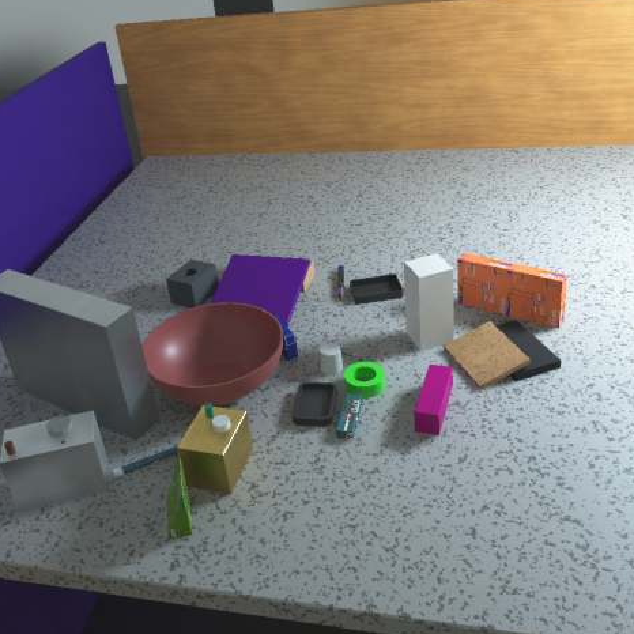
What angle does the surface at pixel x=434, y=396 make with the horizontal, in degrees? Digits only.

1

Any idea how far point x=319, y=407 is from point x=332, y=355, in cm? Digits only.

8.0

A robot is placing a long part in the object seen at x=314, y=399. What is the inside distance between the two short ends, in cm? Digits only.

6.6

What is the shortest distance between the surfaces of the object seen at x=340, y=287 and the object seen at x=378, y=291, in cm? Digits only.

0.9

